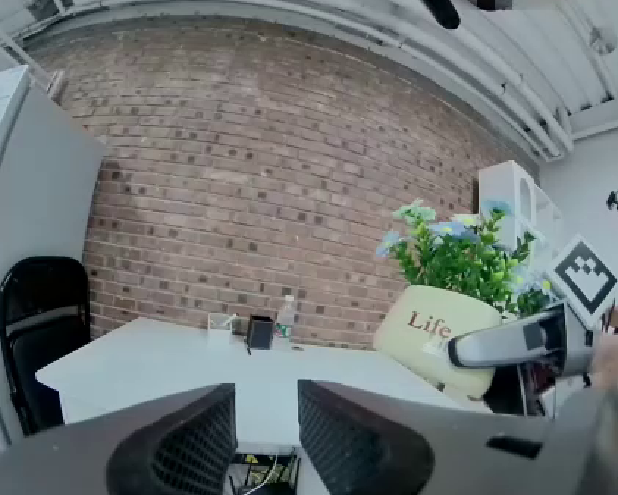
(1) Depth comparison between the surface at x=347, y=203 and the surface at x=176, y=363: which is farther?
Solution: The surface at x=347, y=203.
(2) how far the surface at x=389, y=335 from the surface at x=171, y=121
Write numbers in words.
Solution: Seventy-seven centimetres.
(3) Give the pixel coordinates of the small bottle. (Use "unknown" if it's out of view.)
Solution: x=286, y=320
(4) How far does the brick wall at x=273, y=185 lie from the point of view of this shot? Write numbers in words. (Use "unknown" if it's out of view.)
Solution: Sixty-three centimetres.
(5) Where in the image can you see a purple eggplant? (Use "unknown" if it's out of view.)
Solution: unknown
